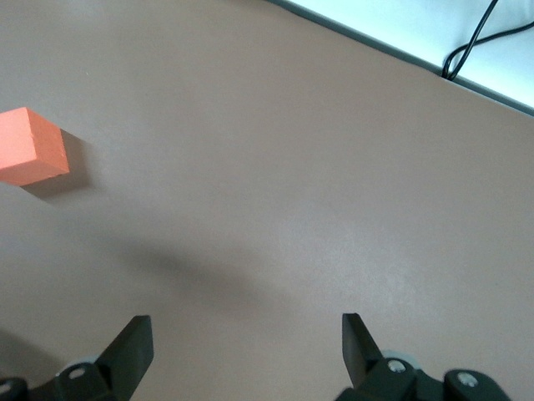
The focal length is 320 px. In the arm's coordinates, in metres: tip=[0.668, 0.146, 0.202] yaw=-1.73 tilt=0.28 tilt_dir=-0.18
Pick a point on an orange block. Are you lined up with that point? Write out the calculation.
Orange block: pixel (32, 149)
Spot straight below the gripper: (257, 284)
Offset right in the image: about -0.231 m
Offset up in the image: about 0.144 m
Image right, in the arm's axes = (cos(yaw), sin(yaw)) = (cos(-1.73), sin(-1.73)) = (-0.159, -0.987)
Image up, in the arm's axes = (-sin(yaw), cos(yaw)) = (0.987, -0.159)
Move = offset right * image right + offset up * image up = -0.231 * (-0.159, -0.987) + 0.144 * (0.987, -0.159) = (0.179, 0.205) m
New position = tip + move = (0.668, 0.146) + (0.179, 0.205) = (0.847, 0.351) m
Length of the move = sqrt(0.179^2 + 0.205^2) = 0.272 m
Lined up (within 0.02 m)? 0.272 >= 0.02, so no
